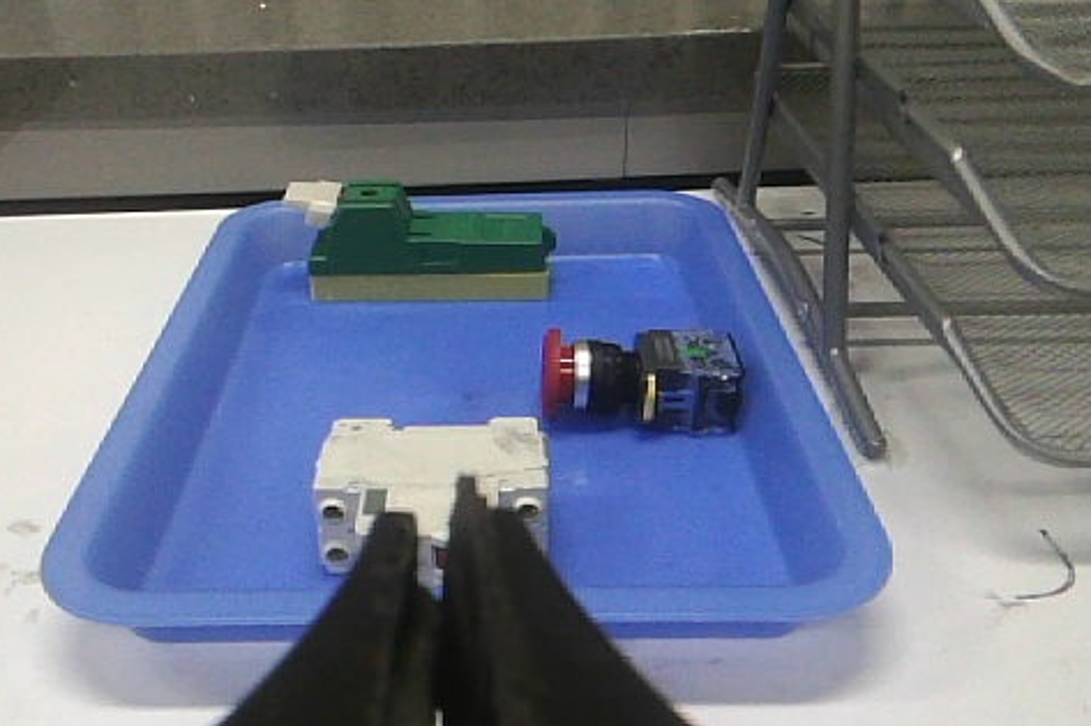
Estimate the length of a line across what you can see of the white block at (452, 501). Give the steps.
Real size ≈ 7.5 cm
Edge pixels: (317, 501), (547, 501)
Size in the image = 547 − 317 = 230 px
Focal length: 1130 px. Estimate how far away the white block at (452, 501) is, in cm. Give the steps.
Depth = focal length × real size / size in the image = 1130 × 7.5 / 230 = 36.8 cm
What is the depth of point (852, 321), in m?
0.53
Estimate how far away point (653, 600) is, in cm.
32.3
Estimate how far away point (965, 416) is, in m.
0.46
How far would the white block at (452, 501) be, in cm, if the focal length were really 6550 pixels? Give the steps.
Depth = focal length × real size / size in the image = 6550 × 7.5 / 230 = 213.6 cm
